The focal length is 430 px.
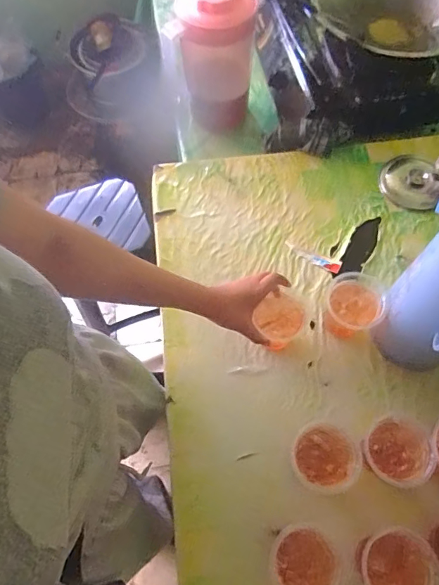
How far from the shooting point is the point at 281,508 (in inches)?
23.96

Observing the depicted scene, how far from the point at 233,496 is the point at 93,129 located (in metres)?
1.786

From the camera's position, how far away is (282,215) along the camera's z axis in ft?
2.726

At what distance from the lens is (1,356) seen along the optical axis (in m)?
0.241

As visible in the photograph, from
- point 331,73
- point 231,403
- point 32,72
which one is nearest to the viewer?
point 231,403

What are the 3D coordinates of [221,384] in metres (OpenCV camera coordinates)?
(0.004, 0.149, 0.696)

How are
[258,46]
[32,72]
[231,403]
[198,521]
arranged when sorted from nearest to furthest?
[198,521], [231,403], [258,46], [32,72]

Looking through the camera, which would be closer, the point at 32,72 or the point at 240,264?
the point at 240,264

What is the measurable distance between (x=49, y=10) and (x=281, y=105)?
1271 millimetres

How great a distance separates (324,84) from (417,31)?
233 mm

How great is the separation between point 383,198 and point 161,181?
0.441m

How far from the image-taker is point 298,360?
713 millimetres

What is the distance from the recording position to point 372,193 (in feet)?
2.790

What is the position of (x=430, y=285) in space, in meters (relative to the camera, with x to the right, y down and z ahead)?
(0.275, -0.009, 0.559)

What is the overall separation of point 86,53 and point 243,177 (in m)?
1.463

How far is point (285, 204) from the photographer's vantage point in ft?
2.744

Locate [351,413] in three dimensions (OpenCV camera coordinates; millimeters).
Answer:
(204, 187, 665)

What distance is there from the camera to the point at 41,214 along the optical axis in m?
0.458

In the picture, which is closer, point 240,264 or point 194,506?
point 194,506

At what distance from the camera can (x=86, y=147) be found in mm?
1949

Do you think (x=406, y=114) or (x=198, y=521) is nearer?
(x=198, y=521)

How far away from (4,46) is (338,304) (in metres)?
1.840

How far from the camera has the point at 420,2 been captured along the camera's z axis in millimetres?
965
